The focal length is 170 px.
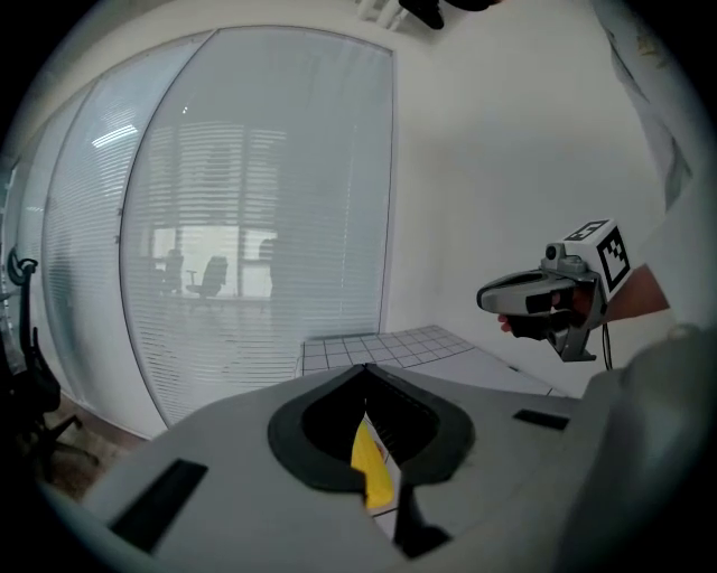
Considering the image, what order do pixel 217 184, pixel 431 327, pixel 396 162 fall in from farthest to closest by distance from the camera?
pixel 431 327 → pixel 396 162 → pixel 217 184

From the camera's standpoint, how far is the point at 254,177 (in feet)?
1.433

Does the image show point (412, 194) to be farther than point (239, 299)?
Yes

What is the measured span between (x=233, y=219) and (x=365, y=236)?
1.467 feet

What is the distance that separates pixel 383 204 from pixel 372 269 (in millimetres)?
249

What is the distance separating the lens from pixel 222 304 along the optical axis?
1.528 ft

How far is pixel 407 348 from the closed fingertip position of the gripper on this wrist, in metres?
0.485

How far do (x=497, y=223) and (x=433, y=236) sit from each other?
26.4 centimetres

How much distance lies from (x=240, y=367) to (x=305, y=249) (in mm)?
506

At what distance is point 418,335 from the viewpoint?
0.643 meters

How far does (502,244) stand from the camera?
1.502ft

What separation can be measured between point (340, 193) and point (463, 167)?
0.537 metres

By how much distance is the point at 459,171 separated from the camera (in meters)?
0.587

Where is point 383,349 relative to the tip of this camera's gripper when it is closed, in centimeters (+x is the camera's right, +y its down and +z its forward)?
(6.5, 16.3, 42.0)

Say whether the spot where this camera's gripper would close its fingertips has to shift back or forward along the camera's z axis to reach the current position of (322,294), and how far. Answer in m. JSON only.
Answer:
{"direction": "forward", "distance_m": 0.468}

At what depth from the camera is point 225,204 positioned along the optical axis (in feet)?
1.378

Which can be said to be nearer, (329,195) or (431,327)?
(329,195)

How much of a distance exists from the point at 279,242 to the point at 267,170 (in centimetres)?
24.5

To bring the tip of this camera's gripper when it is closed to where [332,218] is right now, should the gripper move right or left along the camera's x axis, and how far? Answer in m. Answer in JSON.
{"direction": "left", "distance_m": 0.107}

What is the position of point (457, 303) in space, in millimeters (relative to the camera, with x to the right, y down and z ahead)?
(393, 82, 634)

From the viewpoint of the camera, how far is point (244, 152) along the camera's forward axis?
0.406 m

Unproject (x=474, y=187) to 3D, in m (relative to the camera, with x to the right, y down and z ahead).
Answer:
(0.442, -0.379, 0.536)

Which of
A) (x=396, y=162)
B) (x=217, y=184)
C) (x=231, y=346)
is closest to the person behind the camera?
(x=217, y=184)

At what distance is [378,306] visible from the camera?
65.2 centimetres

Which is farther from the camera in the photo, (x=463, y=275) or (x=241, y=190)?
(x=463, y=275)

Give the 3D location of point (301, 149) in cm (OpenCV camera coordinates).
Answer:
(-20.3, -46.0, 46.8)

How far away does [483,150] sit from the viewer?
467 millimetres
